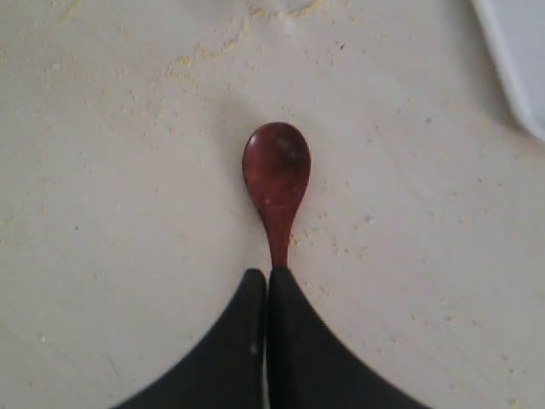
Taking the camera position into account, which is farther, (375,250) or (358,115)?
(358,115)

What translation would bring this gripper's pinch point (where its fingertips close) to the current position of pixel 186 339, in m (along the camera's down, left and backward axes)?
(0.052, 0.045, -0.112)

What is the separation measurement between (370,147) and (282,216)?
0.249 ft

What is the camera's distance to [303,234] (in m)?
0.25

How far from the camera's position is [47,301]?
0.24m

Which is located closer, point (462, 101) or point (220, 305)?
point (220, 305)

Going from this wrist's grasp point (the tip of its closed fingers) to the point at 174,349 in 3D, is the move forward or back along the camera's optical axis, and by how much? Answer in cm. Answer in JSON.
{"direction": "forward", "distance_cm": 11.0}

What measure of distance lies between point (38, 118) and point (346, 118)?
0.656 feet

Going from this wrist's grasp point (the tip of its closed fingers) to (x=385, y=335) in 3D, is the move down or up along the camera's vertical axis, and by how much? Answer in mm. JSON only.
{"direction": "down", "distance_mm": 51}

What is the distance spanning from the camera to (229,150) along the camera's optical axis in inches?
10.60

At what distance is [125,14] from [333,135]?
0.559ft

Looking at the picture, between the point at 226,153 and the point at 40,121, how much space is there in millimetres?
122

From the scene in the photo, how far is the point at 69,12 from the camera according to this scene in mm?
299

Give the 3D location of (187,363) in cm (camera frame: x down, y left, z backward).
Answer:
(3.0, 1.4, -7.2)

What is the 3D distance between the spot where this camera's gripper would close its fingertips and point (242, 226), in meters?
0.13

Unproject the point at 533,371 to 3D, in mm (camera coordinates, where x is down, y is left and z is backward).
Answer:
(101, -144, -231)

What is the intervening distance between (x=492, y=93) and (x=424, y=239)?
0.379 feet

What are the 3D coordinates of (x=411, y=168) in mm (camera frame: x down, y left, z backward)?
(-12, -90, -268)

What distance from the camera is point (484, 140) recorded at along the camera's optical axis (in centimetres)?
27.5

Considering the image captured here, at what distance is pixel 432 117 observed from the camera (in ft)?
0.92

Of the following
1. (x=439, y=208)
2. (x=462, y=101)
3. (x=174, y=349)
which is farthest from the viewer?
(x=462, y=101)

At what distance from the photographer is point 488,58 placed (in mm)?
294

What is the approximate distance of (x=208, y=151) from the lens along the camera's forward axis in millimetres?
269

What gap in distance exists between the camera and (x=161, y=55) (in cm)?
29.0

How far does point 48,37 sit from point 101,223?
14.2cm

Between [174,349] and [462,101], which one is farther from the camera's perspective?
[462,101]

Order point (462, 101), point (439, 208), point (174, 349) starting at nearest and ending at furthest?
point (174, 349)
point (439, 208)
point (462, 101)
